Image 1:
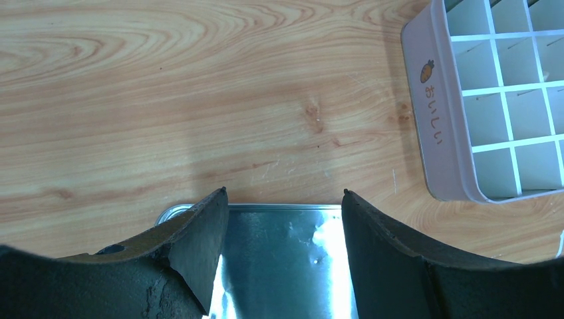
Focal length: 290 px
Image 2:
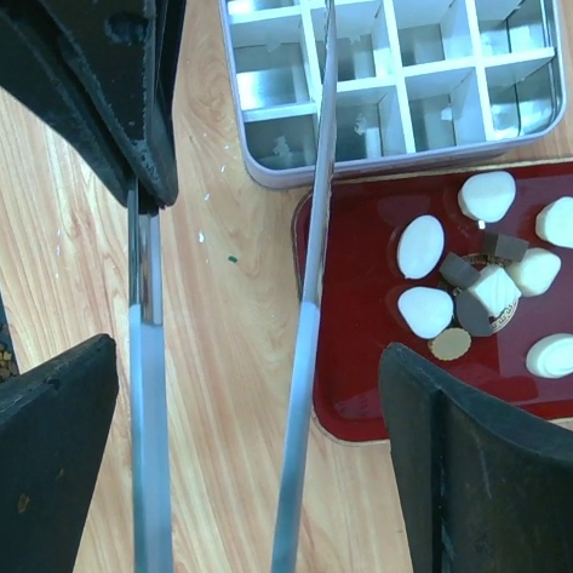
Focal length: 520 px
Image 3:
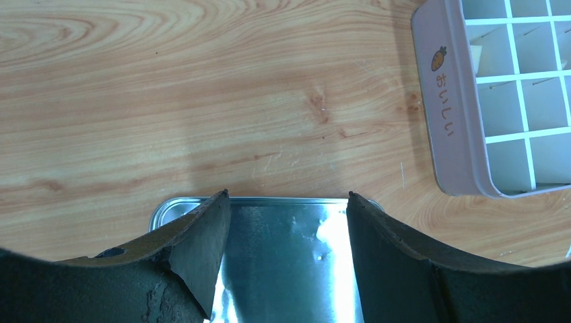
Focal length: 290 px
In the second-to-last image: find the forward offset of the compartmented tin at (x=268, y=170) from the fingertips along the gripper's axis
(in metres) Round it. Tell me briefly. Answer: Roughly 0.15 meters ahead of the tips.
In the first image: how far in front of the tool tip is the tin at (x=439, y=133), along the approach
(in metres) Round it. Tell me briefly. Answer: 0.09 meters along the approach axis.
